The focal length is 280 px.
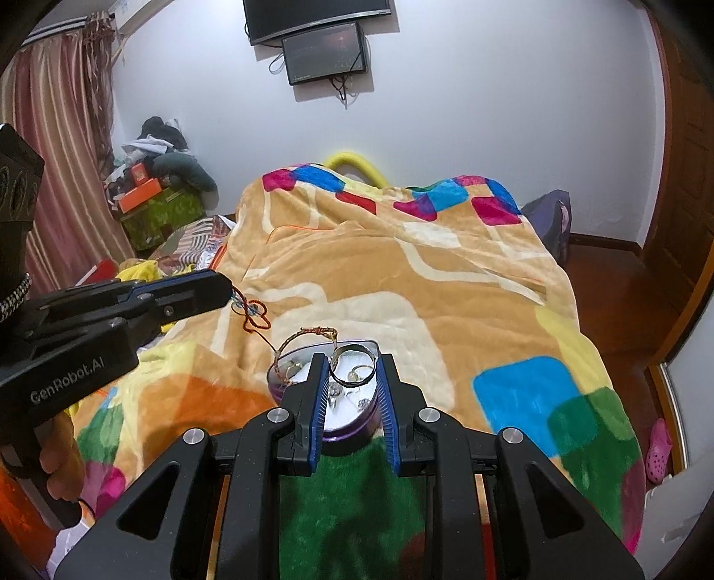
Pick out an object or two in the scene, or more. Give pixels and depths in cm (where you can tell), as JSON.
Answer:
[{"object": "braided bracelet", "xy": [308, 341]}, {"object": "metal bangle", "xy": [355, 368]}, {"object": "red cord bracelet", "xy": [255, 315]}, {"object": "patchwork blanket", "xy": [402, 277], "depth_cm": 32.9}]

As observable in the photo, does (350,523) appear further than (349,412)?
No

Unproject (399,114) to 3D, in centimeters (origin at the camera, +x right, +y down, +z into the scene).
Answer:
(25.6, -89.7, 114.2)

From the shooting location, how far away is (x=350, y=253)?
14.45 inches

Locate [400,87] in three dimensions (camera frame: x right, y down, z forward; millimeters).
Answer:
(254, -1009, 1043)

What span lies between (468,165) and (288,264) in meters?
1.271

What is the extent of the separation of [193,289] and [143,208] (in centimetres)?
164.8

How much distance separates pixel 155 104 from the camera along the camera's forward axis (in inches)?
47.18

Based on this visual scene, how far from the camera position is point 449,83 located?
3.178 ft

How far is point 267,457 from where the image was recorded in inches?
2.37

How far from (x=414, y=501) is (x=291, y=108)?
1.596m

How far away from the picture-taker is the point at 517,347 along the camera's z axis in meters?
0.227

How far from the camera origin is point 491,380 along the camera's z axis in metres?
0.210

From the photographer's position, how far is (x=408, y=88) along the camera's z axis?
103.7cm

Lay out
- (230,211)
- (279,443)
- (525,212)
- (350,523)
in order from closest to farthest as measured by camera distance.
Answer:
(279,443) < (350,523) < (525,212) < (230,211)

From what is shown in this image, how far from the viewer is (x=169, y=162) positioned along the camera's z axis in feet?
4.096

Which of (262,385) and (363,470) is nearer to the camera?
(363,470)

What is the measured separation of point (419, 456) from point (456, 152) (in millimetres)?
1476
